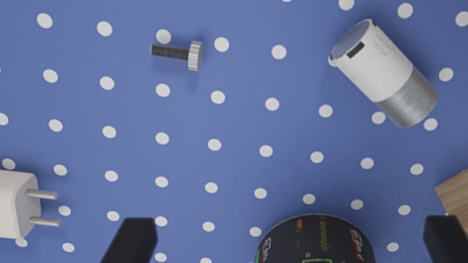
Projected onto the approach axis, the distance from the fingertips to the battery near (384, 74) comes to 101 millimetres.
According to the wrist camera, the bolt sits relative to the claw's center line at 11 millimetres up.
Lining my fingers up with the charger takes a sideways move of 147 millimetres to the left.
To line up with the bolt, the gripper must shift left.
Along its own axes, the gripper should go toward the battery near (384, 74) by 43 millimetres to the right and 6 millimetres up.
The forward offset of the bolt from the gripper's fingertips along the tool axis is 118 millimetres.
